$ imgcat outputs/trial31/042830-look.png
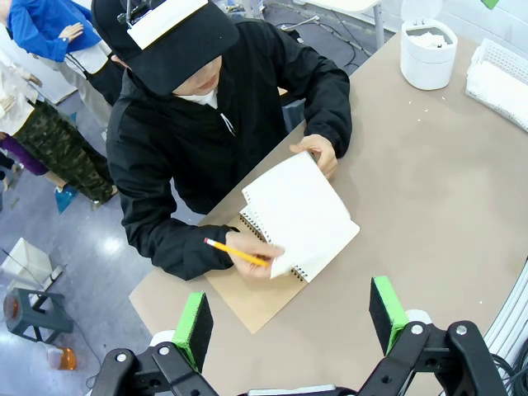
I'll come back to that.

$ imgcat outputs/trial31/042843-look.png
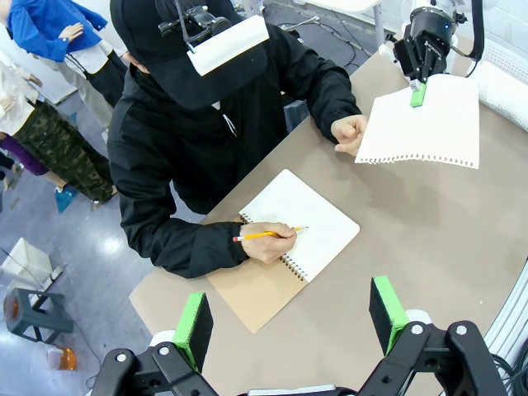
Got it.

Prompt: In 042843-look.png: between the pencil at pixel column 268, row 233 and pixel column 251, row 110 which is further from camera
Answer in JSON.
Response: {"result": "pixel column 251, row 110"}

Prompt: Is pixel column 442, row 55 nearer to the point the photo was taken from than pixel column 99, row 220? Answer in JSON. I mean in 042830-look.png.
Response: {"result": true}

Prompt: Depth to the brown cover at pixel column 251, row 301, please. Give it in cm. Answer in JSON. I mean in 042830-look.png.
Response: {"result_cm": 54.4}

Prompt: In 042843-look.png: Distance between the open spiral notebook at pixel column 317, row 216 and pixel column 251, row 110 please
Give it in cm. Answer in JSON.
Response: {"result_cm": 27.8}

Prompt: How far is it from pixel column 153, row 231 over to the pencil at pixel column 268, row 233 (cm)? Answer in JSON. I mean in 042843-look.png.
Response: {"result_cm": 25.3}

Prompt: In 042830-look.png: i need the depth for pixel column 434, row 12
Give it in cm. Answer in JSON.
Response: {"result_cm": 53.8}

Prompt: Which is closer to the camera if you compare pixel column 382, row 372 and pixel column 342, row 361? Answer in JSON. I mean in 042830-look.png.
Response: {"result": "pixel column 382, row 372"}

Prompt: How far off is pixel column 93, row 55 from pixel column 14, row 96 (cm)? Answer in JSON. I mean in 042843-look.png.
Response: {"result_cm": 50.4}

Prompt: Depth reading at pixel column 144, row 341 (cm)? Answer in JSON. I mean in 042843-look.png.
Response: {"result_cm": 145.8}

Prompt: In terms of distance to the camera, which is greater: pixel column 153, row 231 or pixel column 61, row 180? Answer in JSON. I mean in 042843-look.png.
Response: {"result": "pixel column 61, row 180"}

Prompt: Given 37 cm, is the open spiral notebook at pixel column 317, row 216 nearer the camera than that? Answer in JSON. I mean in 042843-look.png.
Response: {"result": false}

